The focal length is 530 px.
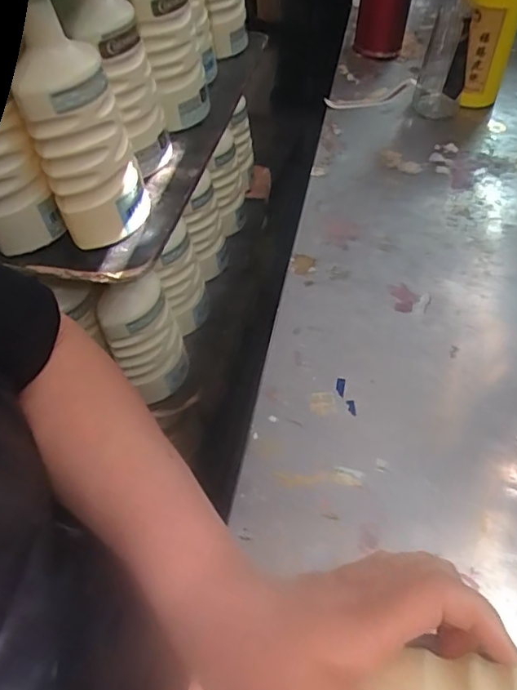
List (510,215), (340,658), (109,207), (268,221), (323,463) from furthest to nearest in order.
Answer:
1. (268,221)
2. (510,215)
3. (109,207)
4. (323,463)
5. (340,658)

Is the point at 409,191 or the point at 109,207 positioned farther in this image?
the point at 409,191

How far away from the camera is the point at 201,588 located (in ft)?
0.873

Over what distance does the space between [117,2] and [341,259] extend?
332 millimetres

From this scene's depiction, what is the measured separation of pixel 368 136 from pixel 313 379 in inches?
15.84

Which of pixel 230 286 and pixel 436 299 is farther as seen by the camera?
pixel 230 286

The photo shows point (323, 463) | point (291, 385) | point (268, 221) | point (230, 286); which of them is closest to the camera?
point (323, 463)

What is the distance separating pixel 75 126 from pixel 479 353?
0.416 meters

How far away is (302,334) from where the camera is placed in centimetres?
50.4

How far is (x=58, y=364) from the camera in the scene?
0.346 m

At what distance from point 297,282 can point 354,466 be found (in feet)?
0.676

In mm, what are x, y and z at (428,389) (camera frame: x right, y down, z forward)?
(151, 39, 469)

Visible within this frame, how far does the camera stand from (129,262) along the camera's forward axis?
1.825 ft

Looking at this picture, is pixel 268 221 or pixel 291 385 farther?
pixel 268 221

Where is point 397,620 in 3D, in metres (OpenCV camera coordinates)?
(0.062, 0.121, 0.241)

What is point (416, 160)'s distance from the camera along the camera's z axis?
67.4cm

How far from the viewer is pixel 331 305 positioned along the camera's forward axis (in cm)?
52.8

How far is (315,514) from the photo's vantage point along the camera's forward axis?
15.96 inches

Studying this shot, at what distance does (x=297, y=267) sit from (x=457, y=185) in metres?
0.259

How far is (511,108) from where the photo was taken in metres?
0.749

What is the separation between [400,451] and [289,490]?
0.313ft

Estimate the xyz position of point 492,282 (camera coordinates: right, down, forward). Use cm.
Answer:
(24.8, -6.7, 54.9)

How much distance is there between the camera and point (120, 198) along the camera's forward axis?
53.3 centimetres
